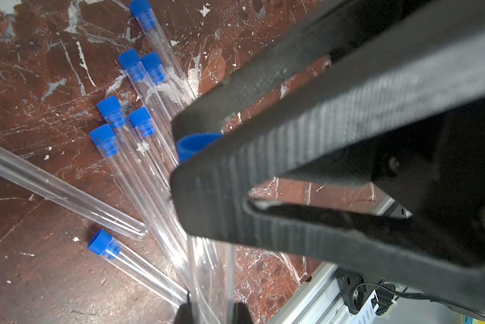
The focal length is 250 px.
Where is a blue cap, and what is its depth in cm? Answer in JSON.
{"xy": [103, 246], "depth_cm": 17.9}
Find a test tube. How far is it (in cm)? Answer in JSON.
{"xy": [18, 173], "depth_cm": 16.2}
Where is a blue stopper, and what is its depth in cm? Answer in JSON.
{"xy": [139, 117], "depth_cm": 19.4}
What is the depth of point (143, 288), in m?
0.205
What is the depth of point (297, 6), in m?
0.309
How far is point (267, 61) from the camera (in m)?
0.071
